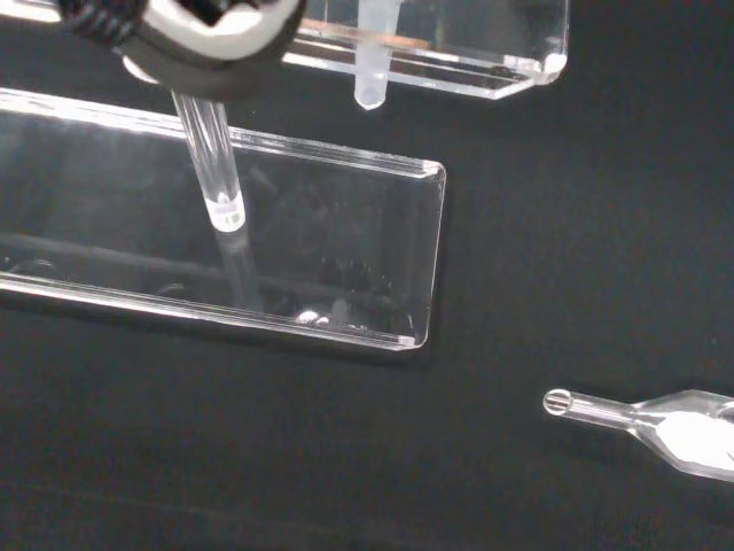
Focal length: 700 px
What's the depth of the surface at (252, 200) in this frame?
The surface at (252, 200) sits about 33.5 centimeters away.
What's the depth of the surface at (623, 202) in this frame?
The surface at (623, 202) sits about 35.3 centimeters away.
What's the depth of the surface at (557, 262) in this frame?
The surface at (557, 262) sits about 33.9 centimeters away.
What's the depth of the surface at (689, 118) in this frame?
The surface at (689, 118) sits about 37.5 centimeters away.
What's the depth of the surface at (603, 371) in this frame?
The surface at (603, 371) sits about 32.1 centimeters away.
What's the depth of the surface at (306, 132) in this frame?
The surface at (306, 132) sits about 35.3 centimeters away.
